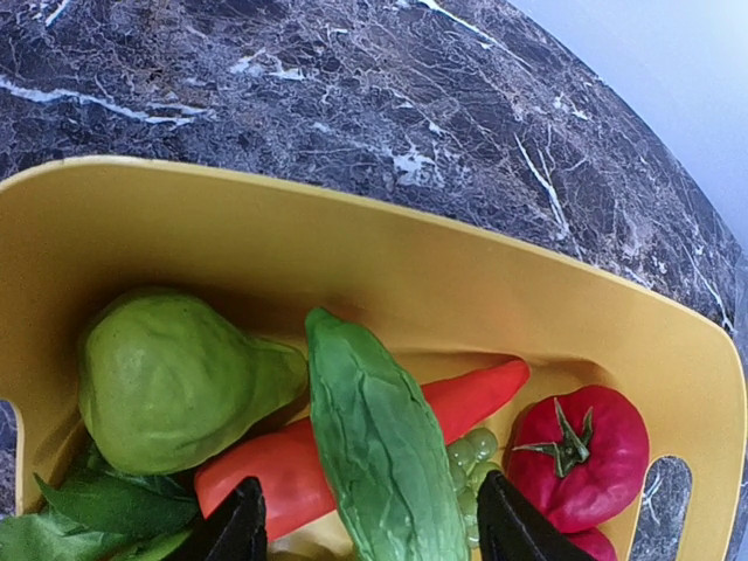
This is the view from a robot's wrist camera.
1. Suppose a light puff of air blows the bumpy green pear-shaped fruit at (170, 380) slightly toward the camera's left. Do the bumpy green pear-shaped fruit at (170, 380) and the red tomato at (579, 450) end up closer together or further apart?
Further apart
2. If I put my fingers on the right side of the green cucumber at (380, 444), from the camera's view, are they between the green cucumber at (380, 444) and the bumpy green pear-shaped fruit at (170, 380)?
No
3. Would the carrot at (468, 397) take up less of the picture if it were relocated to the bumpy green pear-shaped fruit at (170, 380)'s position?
No
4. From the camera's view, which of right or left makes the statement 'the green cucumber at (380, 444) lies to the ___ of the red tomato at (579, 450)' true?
Left
